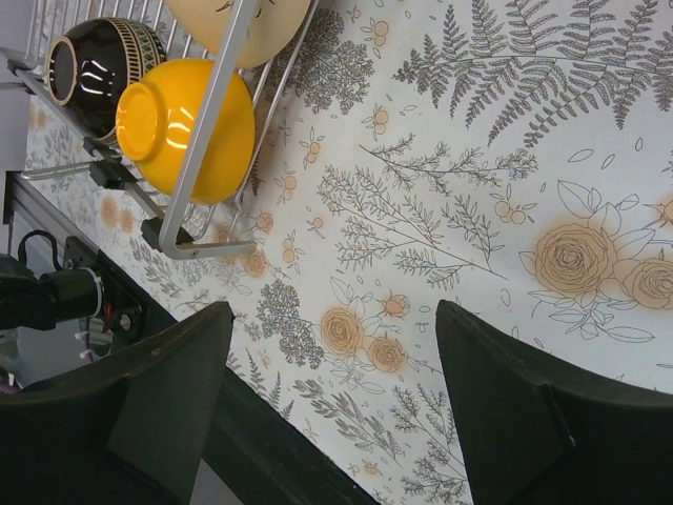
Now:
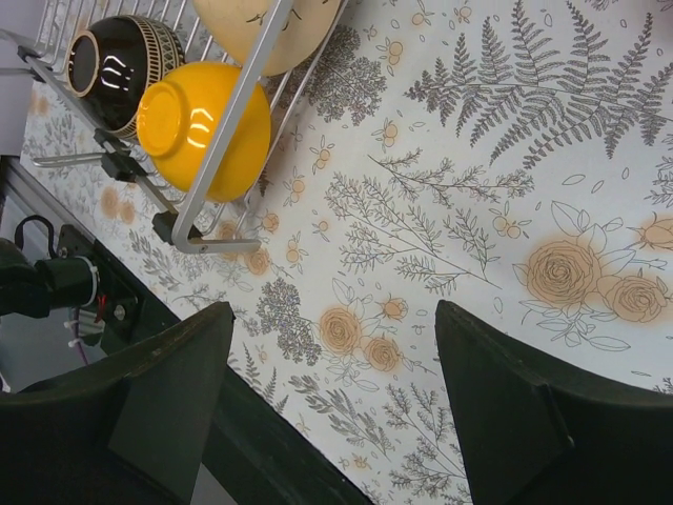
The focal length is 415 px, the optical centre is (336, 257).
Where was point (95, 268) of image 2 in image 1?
[99, 279]
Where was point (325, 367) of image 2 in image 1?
[329, 370]
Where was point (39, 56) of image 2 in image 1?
[29, 68]
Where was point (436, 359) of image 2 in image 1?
[439, 359]
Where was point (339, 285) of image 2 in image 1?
[337, 284]
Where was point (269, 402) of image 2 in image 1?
[275, 408]
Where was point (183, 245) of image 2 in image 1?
[171, 251]
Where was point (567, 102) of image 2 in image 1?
[569, 70]
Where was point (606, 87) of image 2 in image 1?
[612, 50]
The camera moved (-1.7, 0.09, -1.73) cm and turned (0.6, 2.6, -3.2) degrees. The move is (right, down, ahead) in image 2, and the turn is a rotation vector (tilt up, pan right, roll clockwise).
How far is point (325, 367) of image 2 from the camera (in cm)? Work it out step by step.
In image 1: (329, 370)
Lens distortion: small
Corrected for the turn = (329, 370) rotated by (-0.6, -2.6, 3.2) degrees = (304, 374)
Parallax in x = 304 − 325 = -21 px
Pixels from centre = 304 − 336 = -32 px
Depth = (focal length × move right − pixels from centre × move ahead) ÷ parallax = (415 × (-1.7) − (-32) × (-1.73)) ÷ (-21) = (-705.5 − 55.36) ÷ (-21) = -760.86 ÷ (-21) = 36.2 cm
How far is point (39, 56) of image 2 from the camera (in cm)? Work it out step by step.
In image 1: (29, 68)
Lens distortion: small
Corrected for the turn = (29, 68) rotated by (-0.6, -2.6, 3.2) degrees = (12, 49)
Parallax in x = 12 − 39 = -27 px
Pixels from centre = 12 − 336 = -324 px
Depth = (focal length × move right − pixels from centre × move ahead) ÷ parallax = (415 × (-1.7) − (-324) × (-1.73)) ÷ (-27) = (-705.5 − 560.52) ÷ (-27) = -1266.02 ÷ (-27) = 46.9 cm
